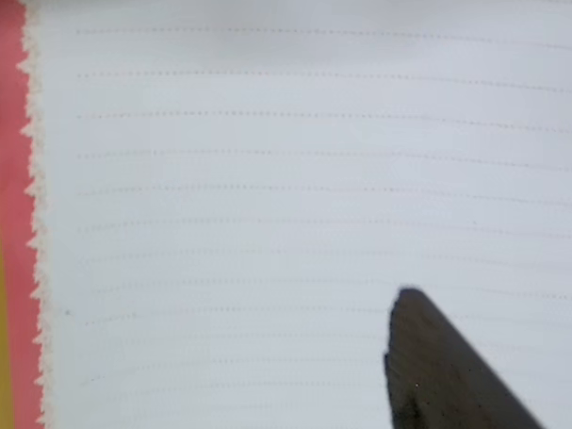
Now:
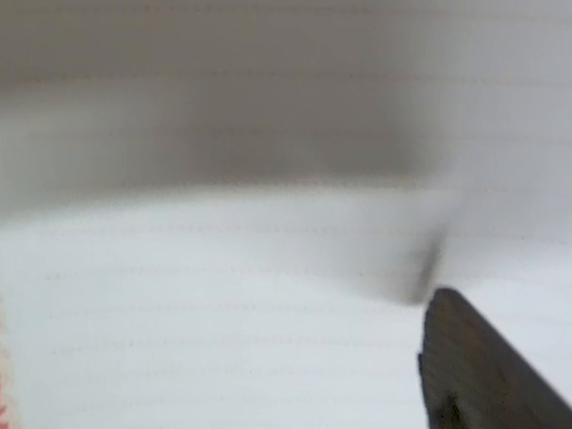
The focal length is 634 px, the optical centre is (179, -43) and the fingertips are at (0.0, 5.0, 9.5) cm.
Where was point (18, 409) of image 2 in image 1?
[48, 285]
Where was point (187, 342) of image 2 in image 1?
[180, 219]
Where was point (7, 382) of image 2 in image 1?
[42, 256]
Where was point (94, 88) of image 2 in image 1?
out of view
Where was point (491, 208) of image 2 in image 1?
[396, 91]
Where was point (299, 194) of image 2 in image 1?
[268, 81]
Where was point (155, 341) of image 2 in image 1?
[155, 220]
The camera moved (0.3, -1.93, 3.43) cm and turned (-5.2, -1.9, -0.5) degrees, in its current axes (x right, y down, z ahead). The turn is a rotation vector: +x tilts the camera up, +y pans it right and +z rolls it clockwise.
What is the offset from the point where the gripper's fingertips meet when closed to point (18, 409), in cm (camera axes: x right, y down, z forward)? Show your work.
Match in image 1: (48, 285)
Lens distortion: small
Corrected for the turn = (48, 285) rotated by (5.2, 1.9, 0.5) degrees = (72, 212)
Disparity in y = 212 - 409 = -197 px
Pixels from centre = 212 - (-43) = 255 px
Depth = (focal length * move down - pixels from centre * move ahead) / disparity = (634 * (-1.93) - 255 * 3.43) / (-197) = (-1223.62 - 874.65) / (-197) = -2098.27 / (-197) = 10.7 cm
Right of the camera: about -2.7 cm
Down from the camera: about 7.2 cm
Offset = (right, down, depth) - fingertips = (-2.7, 7.2, 10.7) - (0.0, 5.0, 9.5) = (-2.7, 2.2, 1.2) cm
Between the fingers? no
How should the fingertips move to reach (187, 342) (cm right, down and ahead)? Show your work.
Match in image 1: (180, 219)
Lens distortion: small
Corrected for the turn = (180, 219) rotated by (5.2, 1.9, 0.5) degrees = (199, 154)
Disparity in y = 154 - 342 = -188 px
Pixels from centre = 154 - (-43) = 197 px
Depth = (focal length * move down - pixels from centre * move ahead) / disparity = (634 * (-1.93) - 197 * 3.43) / (-188) = (-1223.62 - 675.71) / (-188) = -1899.33 / (-188) = 10.1 cm
Right of the camera: about 0.1 cm
Down from the camera: about 5.8 cm
Offset = (right, down, depth) - fingertips = (0.1, 5.8, 10.1) - (0.0, 5.0, 9.5) = (0.1, 0.8, 0.6) cm
Between the fingers? yes
